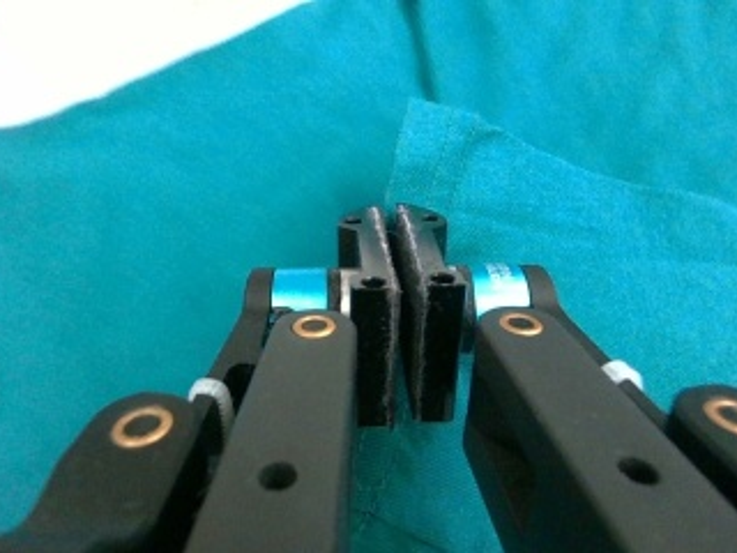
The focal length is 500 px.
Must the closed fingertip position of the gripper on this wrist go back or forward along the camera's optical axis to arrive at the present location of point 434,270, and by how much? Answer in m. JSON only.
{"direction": "back", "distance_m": 0.023}

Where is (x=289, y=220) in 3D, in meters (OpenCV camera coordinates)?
(-0.024, -0.017, 0.153)

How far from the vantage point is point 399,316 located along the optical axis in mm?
98

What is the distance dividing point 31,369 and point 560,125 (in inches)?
6.74

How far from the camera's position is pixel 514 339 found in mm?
73

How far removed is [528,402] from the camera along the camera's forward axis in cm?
6.2

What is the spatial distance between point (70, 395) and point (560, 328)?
121mm

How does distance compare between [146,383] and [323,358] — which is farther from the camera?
[146,383]

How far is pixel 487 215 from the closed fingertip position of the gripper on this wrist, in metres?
0.043

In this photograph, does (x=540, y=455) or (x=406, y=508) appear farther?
(x=406, y=508)

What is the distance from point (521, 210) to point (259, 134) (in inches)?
3.59

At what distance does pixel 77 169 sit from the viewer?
166 mm

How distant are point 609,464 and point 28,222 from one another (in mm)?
172

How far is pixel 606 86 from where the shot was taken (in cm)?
16.7

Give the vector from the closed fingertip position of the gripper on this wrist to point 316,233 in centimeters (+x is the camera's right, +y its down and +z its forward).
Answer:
(-2.0, -1.9, 3.9)

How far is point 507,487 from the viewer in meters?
0.074

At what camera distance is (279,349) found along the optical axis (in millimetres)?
71

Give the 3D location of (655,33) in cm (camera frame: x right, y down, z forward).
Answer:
(10.1, -8.6, 18.0)

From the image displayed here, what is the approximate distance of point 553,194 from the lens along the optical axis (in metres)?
0.138

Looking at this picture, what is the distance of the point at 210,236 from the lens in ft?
0.492

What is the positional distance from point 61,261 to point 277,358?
113 mm

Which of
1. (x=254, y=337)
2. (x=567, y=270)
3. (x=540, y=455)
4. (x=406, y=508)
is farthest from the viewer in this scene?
(x=567, y=270)

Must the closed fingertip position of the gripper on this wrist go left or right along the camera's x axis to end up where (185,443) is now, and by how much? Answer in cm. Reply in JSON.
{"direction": "left", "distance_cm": 2.5}

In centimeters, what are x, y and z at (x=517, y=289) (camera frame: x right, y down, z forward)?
(2.7, 0.2, 9.2)

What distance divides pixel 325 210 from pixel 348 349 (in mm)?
90

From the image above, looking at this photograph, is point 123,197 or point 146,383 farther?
point 123,197

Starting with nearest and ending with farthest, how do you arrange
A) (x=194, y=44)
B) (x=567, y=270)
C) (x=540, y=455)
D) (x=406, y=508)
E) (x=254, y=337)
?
(x=540, y=455), (x=254, y=337), (x=406, y=508), (x=567, y=270), (x=194, y=44)
